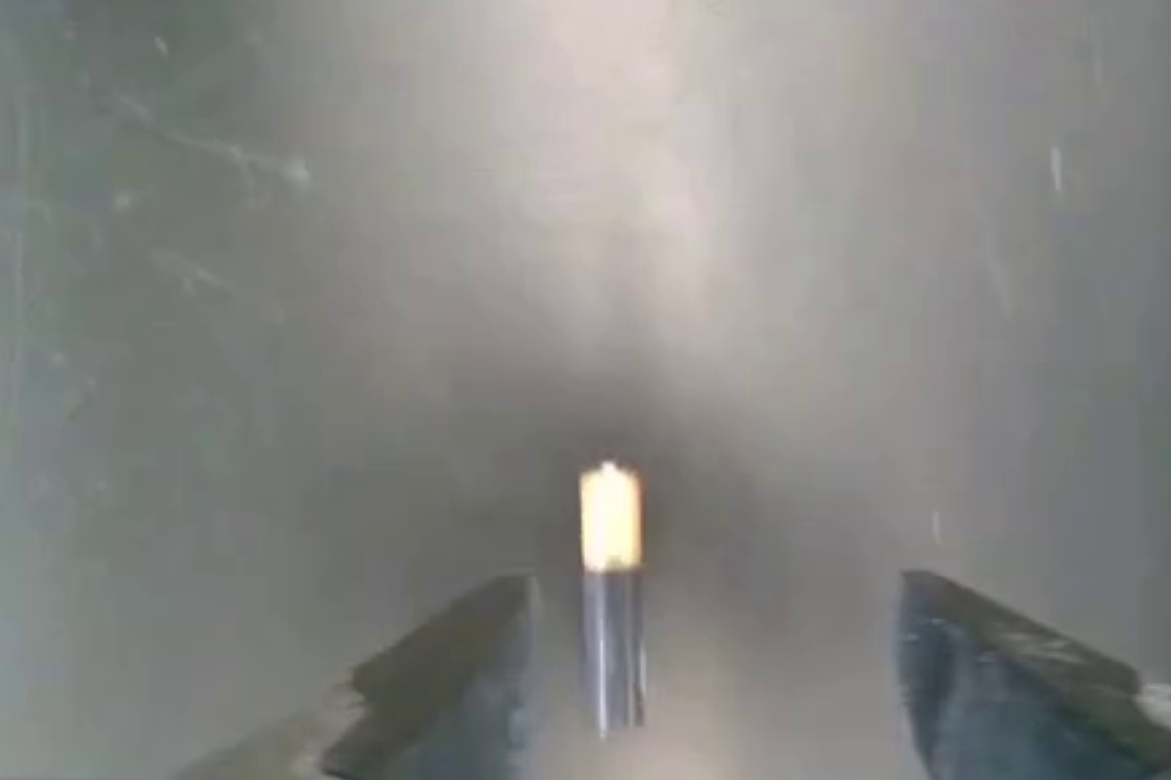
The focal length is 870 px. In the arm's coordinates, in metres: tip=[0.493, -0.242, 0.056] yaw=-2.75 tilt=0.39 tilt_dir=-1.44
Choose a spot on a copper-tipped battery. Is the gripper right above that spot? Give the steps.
Copper-tipped battery: pixel (612, 556)
Going straight down, the gripper lands at: (660, 566)
Gap right in the picture ≈ -0.010 m
Gap up in the picture ≈ 0.002 m
Picture right, in the arm's axes = (cos(yaw), sin(yaw)) = (cos(-2.75), sin(-2.75)) = (-0.924, -0.382)
Picture up, in the arm's axes = (-sin(yaw), cos(yaw)) = (0.382, -0.924)
Move = gap right × picture right + gap up × picture up = -0.010 × (-0.924, -0.382) + 0.002 × (0.382, -0.924) = (0.010, 0.002) m
Target = tip + move = (0.493, -0.242) + (0.010, 0.002) = (0.503, -0.240) m
Length of the move = √(0.010² + 0.002²) = 0.010 m
Lined up (within 0.02 m)? 0.010 < 0.02, so yes
